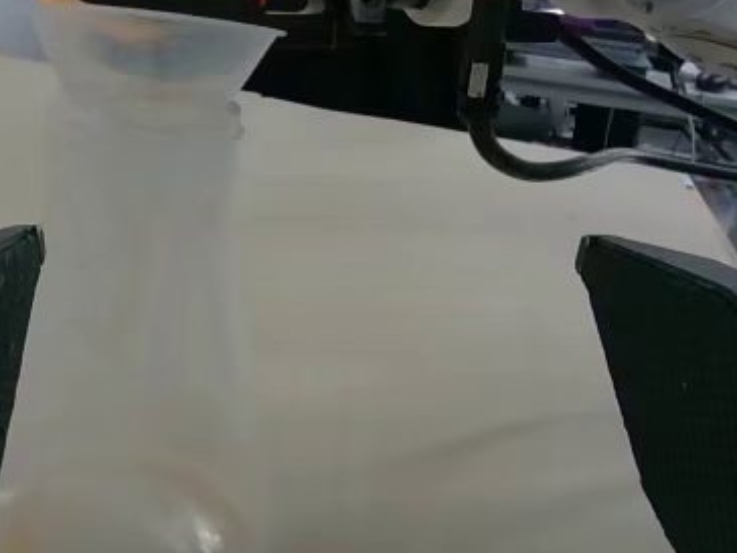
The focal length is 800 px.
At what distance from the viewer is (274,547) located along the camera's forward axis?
0.764 feet

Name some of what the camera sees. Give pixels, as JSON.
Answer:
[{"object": "funnel", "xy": [158, 41]}, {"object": "upright bottle", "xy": [140, 367]}]

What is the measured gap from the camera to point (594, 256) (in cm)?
10.5

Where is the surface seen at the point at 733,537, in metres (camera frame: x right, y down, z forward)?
(0.031, 0.023, 0.076)

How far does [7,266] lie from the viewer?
0.083 m

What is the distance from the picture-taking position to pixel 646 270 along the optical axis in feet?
0.302

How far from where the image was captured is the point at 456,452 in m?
0.290

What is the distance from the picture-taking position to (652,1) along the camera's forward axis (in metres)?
0.259

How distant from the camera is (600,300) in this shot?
0.104 m

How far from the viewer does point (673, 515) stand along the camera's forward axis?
86mm
